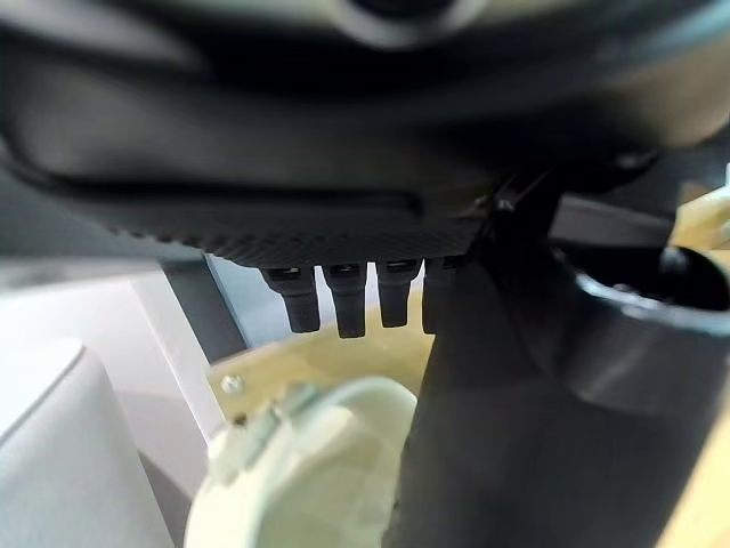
How far off is the surface at x=154, y=152 from the surface at x=367, y=150? Answer: 0.032m
Which of these is closer to the viewer: the surface at x=71, y=238 or the surface at x=250, y=517? Answer: The surface at x=71, y=238
Say how far the surface at x=18, y=208 is from the surface at x=292, y=241. Answer: 0.059m
